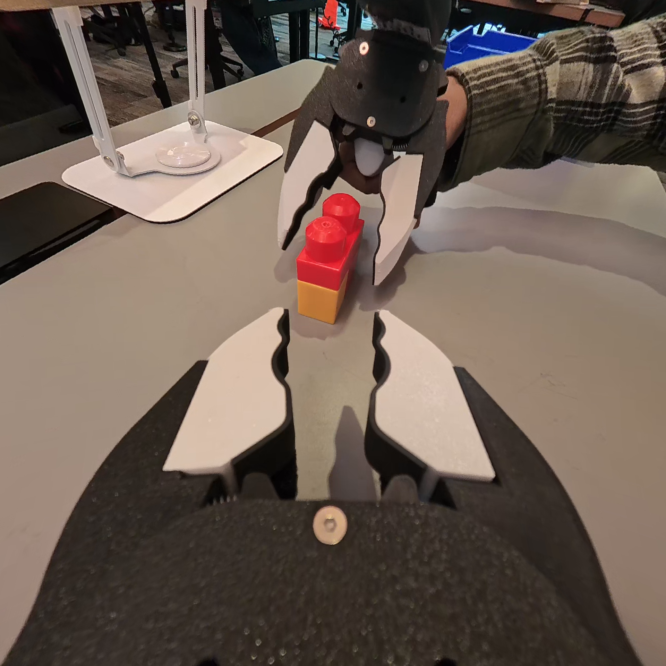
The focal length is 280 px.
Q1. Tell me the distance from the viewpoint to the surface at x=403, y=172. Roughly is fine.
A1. 19 centimeters

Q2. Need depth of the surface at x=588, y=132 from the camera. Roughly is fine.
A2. 24 centimeters

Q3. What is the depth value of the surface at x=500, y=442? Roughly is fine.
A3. 7 centimeters

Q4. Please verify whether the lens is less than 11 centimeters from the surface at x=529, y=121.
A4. nope

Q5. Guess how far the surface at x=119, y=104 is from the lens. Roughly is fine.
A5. 220 centimeters

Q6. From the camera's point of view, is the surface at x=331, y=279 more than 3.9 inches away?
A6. yep

